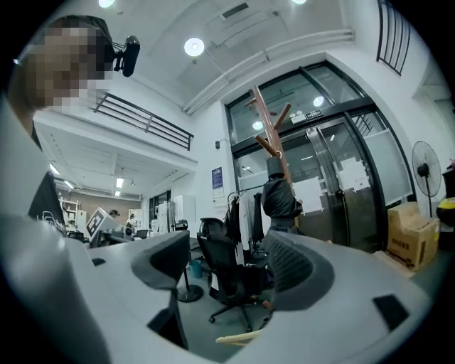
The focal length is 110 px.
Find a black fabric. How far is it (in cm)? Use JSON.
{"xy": [258, 233], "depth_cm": 123.2}
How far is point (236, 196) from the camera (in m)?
1.741
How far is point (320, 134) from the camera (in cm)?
143.2
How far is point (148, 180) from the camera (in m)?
3.599
